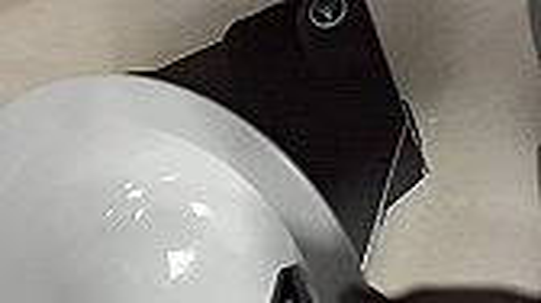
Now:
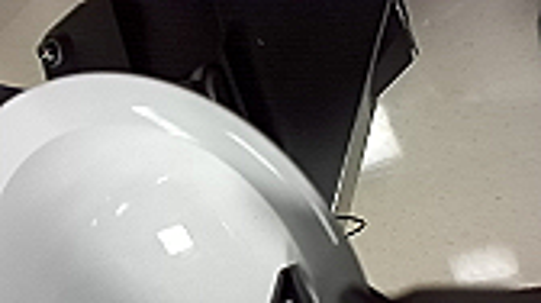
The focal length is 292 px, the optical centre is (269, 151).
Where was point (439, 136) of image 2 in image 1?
[444, 257]
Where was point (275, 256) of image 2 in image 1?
moved
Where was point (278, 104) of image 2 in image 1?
hidden
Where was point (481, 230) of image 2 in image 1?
out of view
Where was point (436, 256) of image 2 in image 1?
out of view
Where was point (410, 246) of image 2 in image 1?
out of view
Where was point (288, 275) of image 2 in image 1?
on the gripper
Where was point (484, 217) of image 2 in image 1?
out of view
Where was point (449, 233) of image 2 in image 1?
out of view
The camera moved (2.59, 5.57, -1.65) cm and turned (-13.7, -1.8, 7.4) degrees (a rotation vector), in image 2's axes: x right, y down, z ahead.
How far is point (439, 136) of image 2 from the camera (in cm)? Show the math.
Same point in image 1: (444, 257)
Lens distortion: small
Without the rotation = (444, 257) rotated by (13.7, 1.8, -7.4) degrees = (456, 162)
Shift in y = 162 − 136 = 26 px
Pixels from centre = 162 − 151 = 11 px
Depth = (focal length × move down − pixels from centre × move ahead) / shift = (292 × 5.57 − 11 × (-1.65)) / 26 = (1626.44 − (-18.15)) / 26 = 1644.59 / 26 = 63.3 cm
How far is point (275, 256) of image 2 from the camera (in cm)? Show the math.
Same point in image 1: it moved, so can't triangulate
Depth by eye ≈ 12.9 cm
